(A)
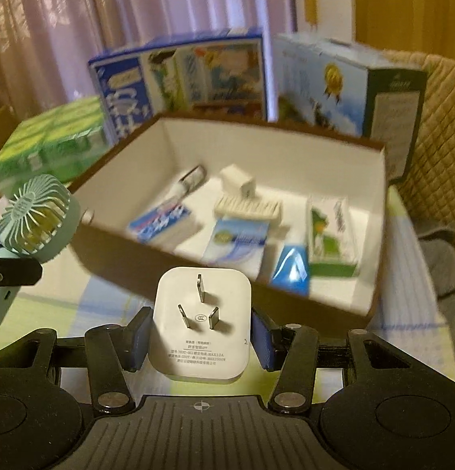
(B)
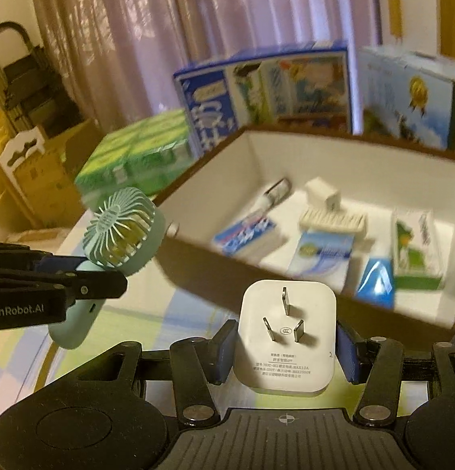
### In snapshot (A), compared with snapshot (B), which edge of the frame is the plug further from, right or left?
Right.

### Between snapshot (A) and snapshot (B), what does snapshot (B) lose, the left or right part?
Right.

